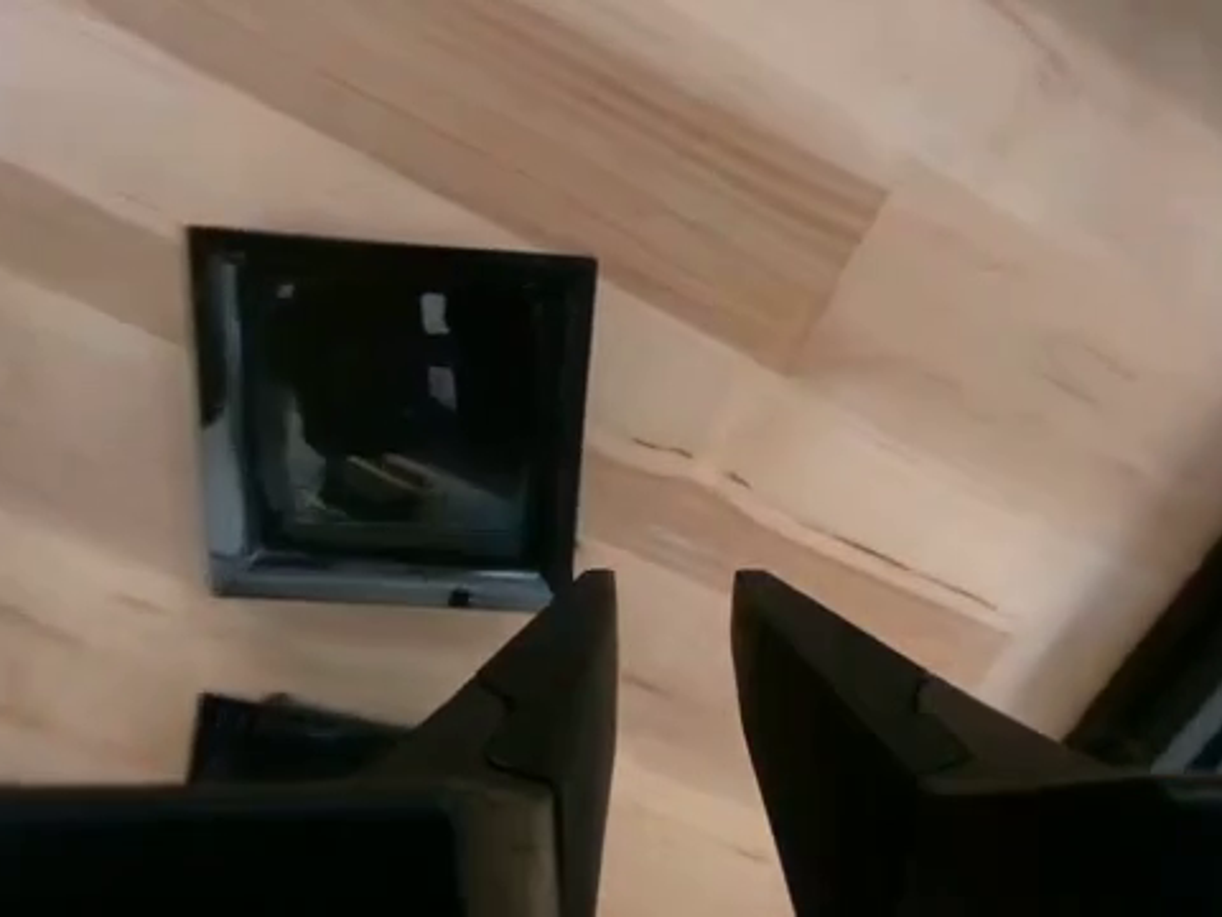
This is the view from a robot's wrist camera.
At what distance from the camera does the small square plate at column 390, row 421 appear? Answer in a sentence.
Seen from the camera, the small square plate at column 390, row 421 lies at a depth of 14.5cm.

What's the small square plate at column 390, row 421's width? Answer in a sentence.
Side to side, the width of the small square plate at column 390, row 421 is about 6.7cm.

